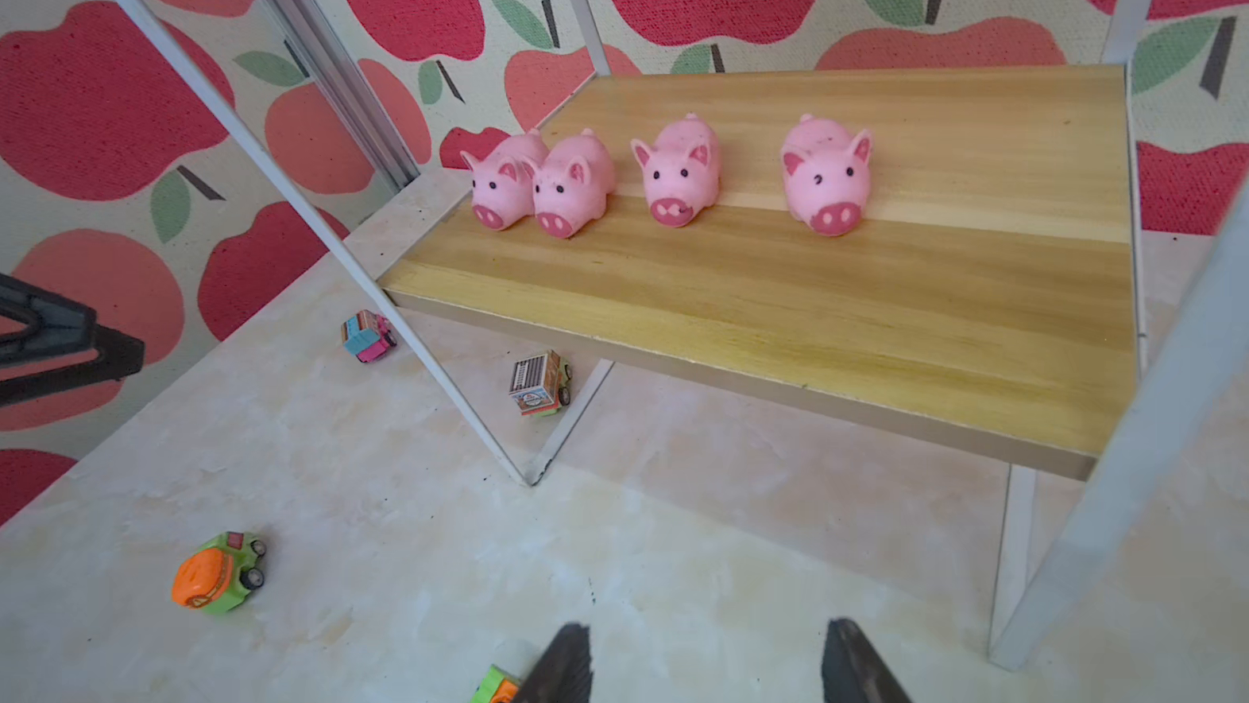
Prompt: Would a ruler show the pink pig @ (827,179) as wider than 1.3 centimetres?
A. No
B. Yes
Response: B

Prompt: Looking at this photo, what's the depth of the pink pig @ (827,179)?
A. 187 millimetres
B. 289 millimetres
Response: A

